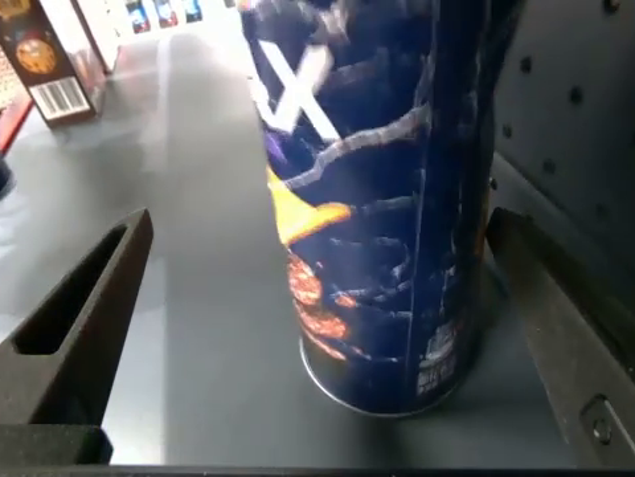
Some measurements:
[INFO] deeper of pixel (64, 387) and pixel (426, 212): pixel (426, 212)
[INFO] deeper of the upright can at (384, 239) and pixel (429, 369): pixel (429, 369)
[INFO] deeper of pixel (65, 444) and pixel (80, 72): pixel (80, 72)
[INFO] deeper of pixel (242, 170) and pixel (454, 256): pixel (242, 170)
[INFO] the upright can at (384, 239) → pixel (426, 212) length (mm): 11
